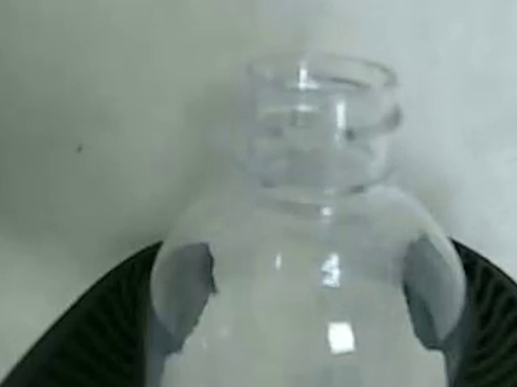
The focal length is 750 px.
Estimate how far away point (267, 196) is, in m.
0.121
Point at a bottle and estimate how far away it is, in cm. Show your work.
Position in the image: (307, 286)
Opposite edges: (154, 316), (461, 316)
Span in pixels = 461 − 154 = 307 px
Actual span ≈ 4.8 cm
Depth = focal length × actual span ÷ span in pixels = 750 × 4.8 ÷ 307 = 11.7 cm
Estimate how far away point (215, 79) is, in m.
0.116
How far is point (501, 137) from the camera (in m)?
0.118
